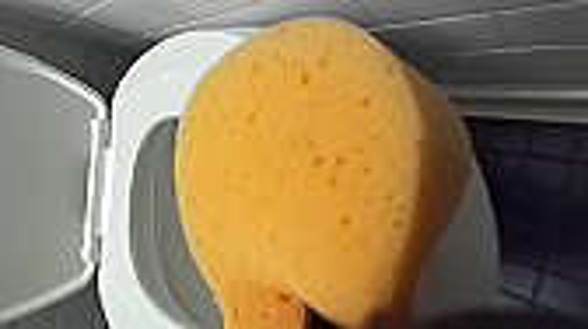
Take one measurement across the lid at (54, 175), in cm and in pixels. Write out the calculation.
Physical size ≈ 31.2 cm
Opposite edges: (54, 71), (54, 299)
Size in pixels = 299 − 71 = 228 px
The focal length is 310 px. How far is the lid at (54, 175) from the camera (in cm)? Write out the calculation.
Depth = focal length × physical size ÷ size in pixels = 310 × 31.2 ÷ 228 = 42.4 cm
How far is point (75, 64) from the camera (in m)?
0.655
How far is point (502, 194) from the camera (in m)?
0.483
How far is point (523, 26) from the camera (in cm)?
22.5
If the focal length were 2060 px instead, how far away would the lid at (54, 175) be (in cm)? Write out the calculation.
Depth = focal length × physical size ÷ size in pixels = 2060 × 31.2 ÷ 228 = 281.9 cm
